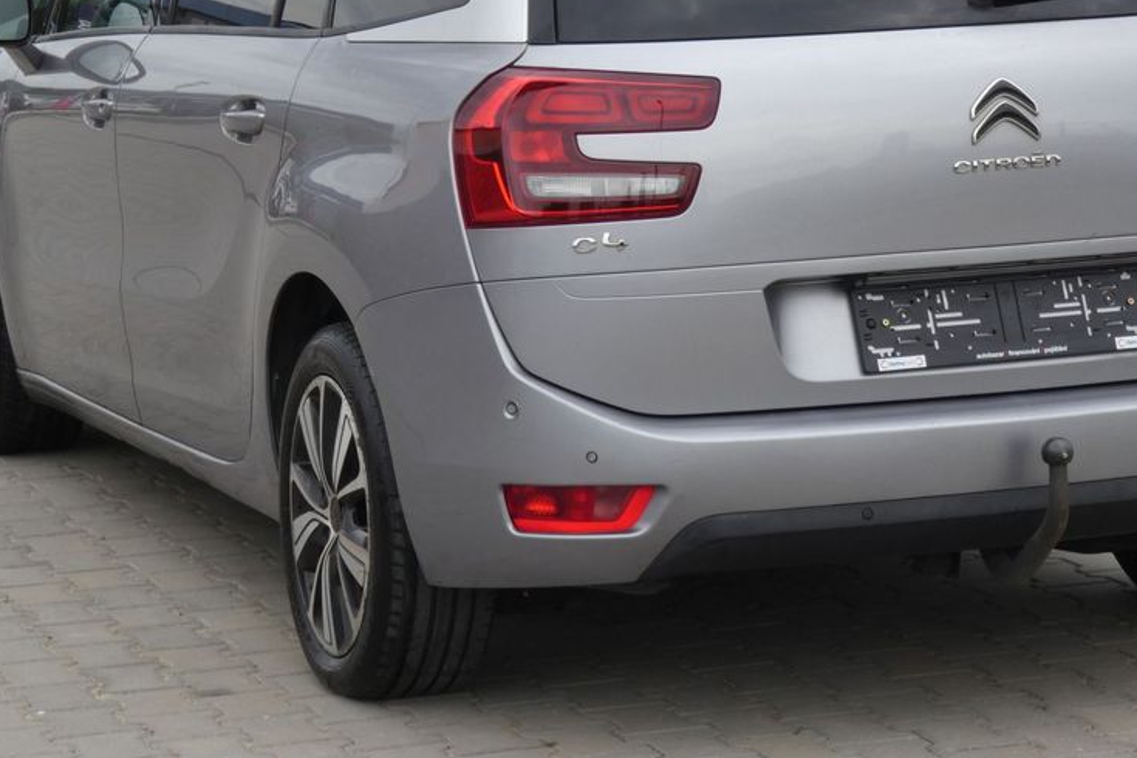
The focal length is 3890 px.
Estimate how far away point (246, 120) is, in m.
6.713
